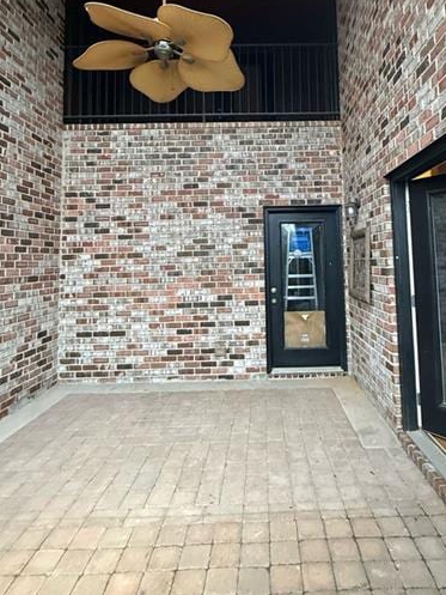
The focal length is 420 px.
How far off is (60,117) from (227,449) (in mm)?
3945

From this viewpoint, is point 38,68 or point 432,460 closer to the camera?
point 432,460

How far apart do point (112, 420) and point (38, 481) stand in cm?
95

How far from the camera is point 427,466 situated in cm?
251

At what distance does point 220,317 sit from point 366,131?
2512mm

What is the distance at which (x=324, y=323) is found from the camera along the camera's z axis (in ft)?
15.4

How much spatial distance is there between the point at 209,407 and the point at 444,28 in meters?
3.39

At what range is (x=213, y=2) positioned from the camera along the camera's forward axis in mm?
5739

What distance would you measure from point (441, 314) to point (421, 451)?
88 centimetres

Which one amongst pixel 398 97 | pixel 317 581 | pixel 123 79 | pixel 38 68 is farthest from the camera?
pixel 123 79

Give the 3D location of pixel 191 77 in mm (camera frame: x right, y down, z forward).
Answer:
(-226, -1595, 2840)

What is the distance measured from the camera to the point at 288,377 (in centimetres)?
468

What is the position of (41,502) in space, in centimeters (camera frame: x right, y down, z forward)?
(-100, 111, 266)

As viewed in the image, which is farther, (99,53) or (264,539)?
(99,53)

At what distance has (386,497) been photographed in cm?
238

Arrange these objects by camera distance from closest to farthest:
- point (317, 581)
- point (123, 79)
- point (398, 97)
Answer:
point (317, 581) < point (398, 97) < point (123, 79)

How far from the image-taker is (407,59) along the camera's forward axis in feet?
7.76

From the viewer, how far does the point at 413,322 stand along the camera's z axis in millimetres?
2964

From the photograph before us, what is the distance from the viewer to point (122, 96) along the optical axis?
5.05 metres

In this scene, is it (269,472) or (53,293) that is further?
(53,293)

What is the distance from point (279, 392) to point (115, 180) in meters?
2.93

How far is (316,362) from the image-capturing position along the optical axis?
4719mm

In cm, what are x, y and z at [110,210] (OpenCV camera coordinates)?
(-126, -102, 479)
